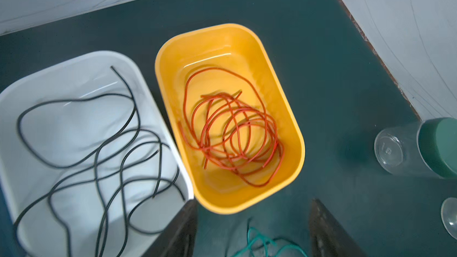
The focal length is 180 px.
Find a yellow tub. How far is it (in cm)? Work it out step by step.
Pixel: (163, 62)
Edges: (199, 30), (261, 200)
Apparent size = sqrt((261 - 199)**2 + (200 - 30)**2) = 181 px
True size ~ 24.4 cm
Depth = focal length * true size / apparent size = 180 * 24.4 / 181 = 24.3 cm
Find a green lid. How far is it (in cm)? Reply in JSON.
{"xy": [430, 147], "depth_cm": 25.7}
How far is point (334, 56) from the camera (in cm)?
39.7
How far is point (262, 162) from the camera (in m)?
0.308
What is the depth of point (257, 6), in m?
0.394
